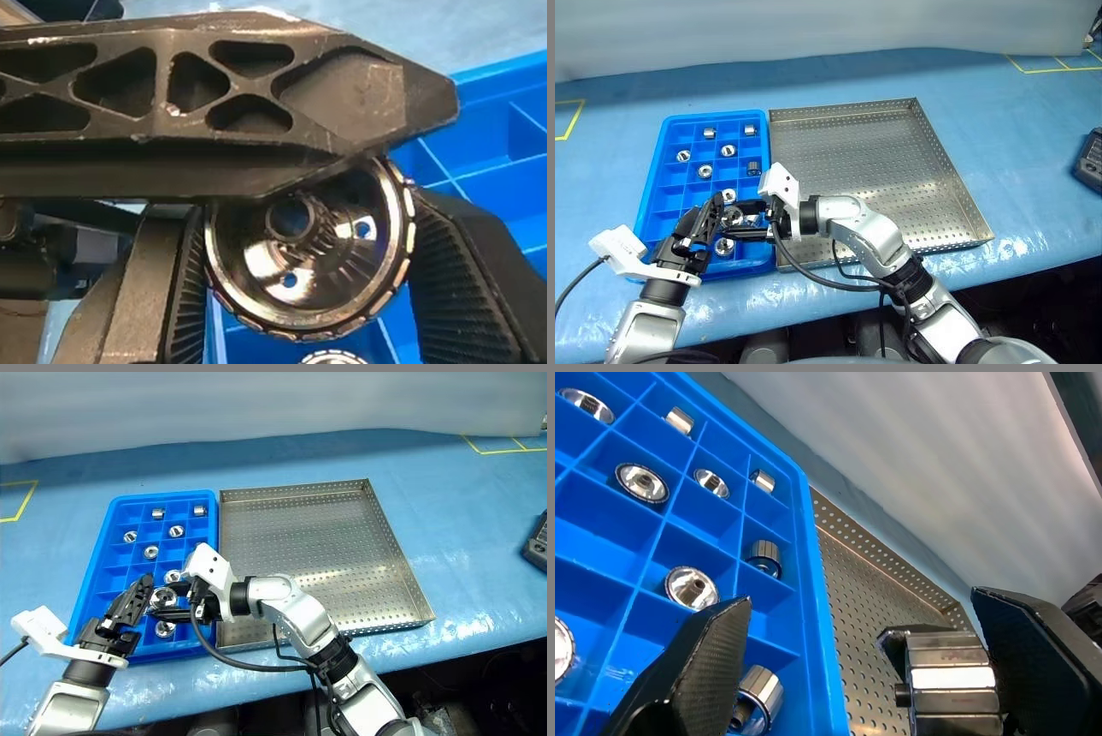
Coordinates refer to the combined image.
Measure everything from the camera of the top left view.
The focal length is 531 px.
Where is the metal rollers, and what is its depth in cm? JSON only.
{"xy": [308, 250], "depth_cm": 8.4}
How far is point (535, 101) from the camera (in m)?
0.277
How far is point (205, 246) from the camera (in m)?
0.080
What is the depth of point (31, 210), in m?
0.094
